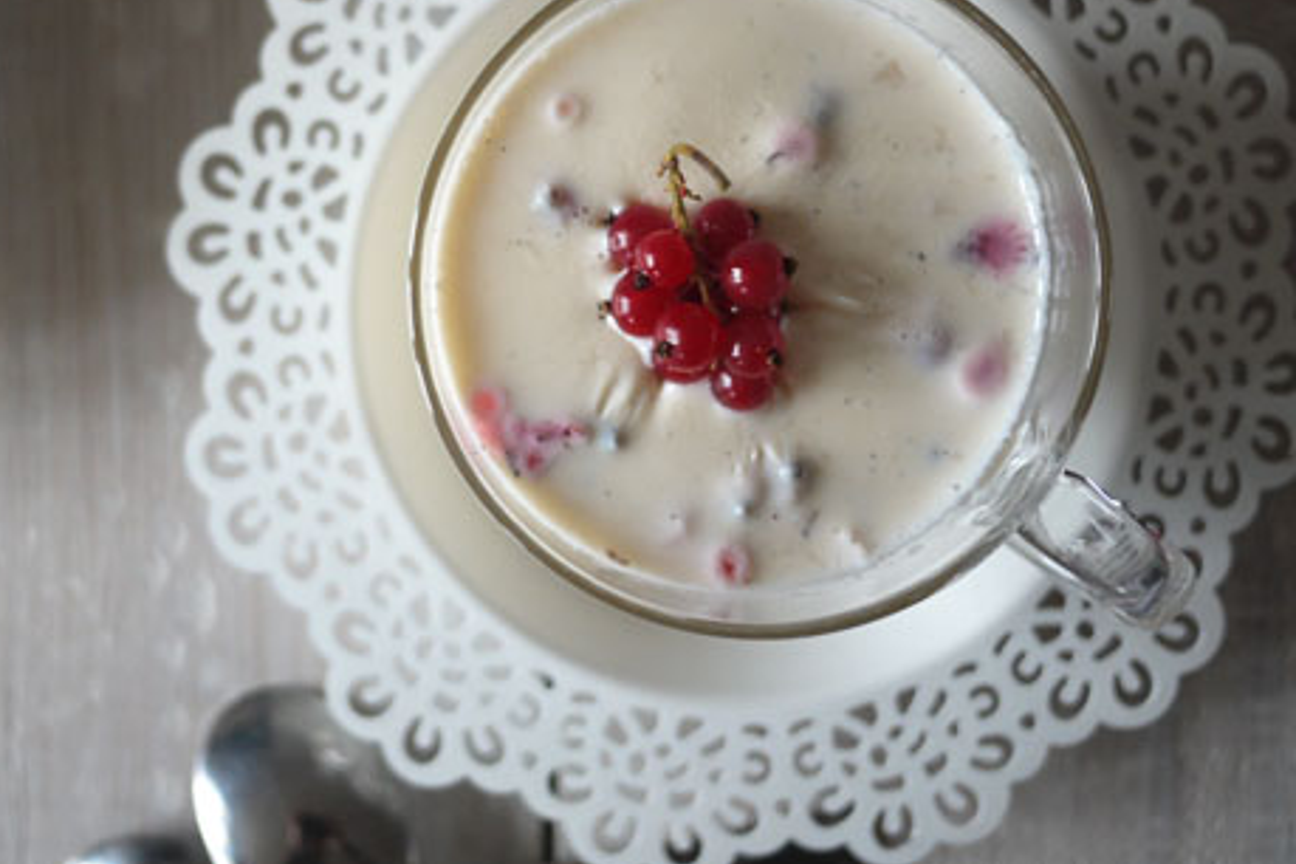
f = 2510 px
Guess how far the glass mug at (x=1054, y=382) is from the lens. Somewhere near 35 centimetres.
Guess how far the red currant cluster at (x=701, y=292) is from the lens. Somewhere near 33 centimetres.
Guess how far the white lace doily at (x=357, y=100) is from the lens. Somewhere near 38 centimetres.
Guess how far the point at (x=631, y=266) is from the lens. Somewhere near 34 centimetres.
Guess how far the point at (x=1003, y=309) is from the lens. Somewhere near 35 centimetres.
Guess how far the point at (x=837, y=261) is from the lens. Somewhere near 35 centimetres.
